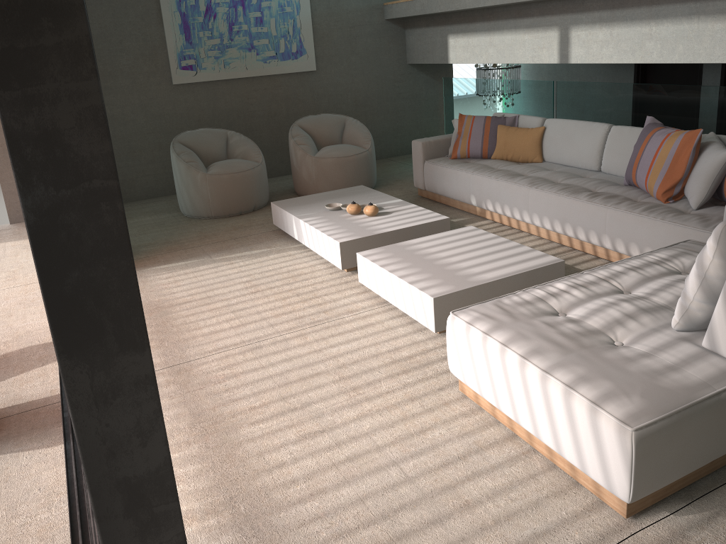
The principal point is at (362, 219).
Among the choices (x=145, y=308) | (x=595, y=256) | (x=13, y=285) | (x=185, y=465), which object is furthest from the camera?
(x=13, y=285)

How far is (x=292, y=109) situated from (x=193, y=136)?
1622 mm

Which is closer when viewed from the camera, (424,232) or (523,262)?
(523,262)

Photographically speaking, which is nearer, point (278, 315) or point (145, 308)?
point (278, 315)

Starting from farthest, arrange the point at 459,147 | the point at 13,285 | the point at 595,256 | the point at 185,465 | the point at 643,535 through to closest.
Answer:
the point at 459,147
the point at 13,285
the point at 595,256
the point at 185,465
the point at 643,535

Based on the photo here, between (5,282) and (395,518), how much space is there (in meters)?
3.93

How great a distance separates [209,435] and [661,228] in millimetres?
2783

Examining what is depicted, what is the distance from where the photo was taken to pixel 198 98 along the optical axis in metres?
7.12

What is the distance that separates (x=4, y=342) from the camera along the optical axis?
375 cm

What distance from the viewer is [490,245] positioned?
13.0 ft

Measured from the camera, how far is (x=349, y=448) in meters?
2.50

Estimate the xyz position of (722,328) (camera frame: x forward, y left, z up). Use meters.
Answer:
(2.20, -1.26, -0.38)

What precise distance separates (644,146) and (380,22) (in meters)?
4.51

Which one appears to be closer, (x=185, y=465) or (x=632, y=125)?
(x=185, y=465)

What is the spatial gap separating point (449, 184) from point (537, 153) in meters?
0.81

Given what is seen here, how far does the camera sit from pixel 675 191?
4.02 metres

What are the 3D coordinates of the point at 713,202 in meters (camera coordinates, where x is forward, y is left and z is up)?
(4.03, -2.26, 0.11)

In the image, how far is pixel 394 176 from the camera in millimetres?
7289

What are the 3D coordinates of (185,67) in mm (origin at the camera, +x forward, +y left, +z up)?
(6954, 1971, 1687)

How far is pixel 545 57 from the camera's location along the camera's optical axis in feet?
19.6

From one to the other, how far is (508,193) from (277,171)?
3586 mm

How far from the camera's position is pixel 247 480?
236 centimetres

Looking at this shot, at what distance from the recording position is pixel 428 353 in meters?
3.19
